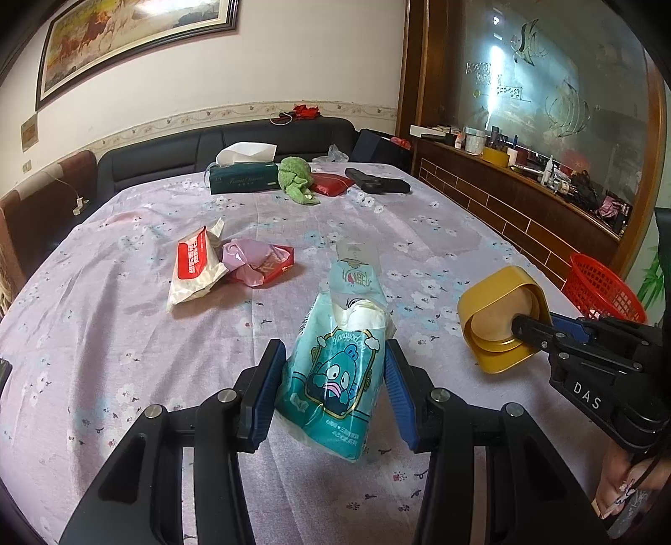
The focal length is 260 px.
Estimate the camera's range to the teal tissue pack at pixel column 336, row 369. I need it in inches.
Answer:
Around 3.9 in.
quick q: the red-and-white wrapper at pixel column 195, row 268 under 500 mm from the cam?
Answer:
yes
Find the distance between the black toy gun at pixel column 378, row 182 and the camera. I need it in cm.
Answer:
About 52.7 cm.
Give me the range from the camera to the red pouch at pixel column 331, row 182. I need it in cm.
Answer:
Estimated at 50.6 cm.
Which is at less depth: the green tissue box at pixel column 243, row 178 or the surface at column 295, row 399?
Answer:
Pretty sure it's the surface at column 295, row 399.
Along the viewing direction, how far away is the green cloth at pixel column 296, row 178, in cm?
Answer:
About 46.5 cm from the camera.
